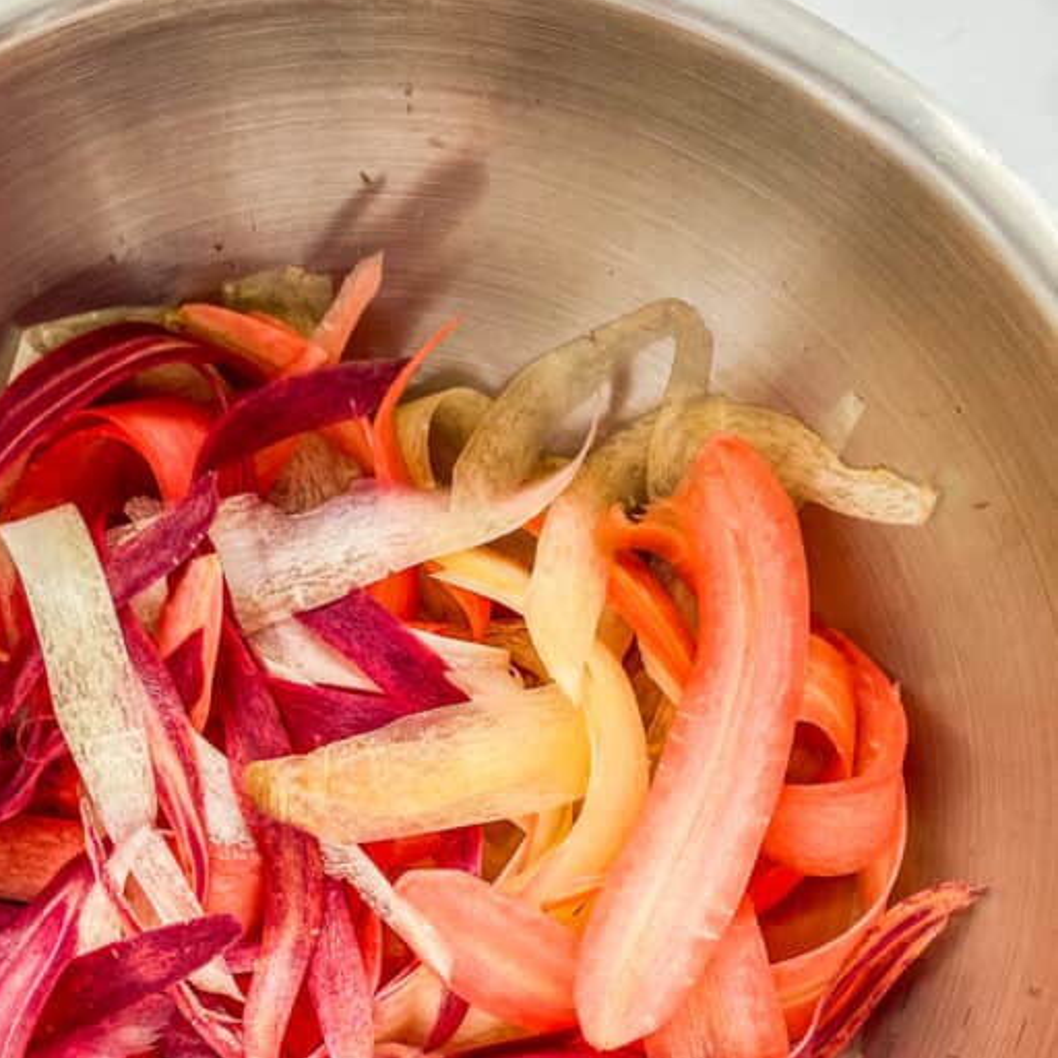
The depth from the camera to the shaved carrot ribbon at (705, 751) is 15.7 inches.
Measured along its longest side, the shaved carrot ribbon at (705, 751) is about 3.3 inches.
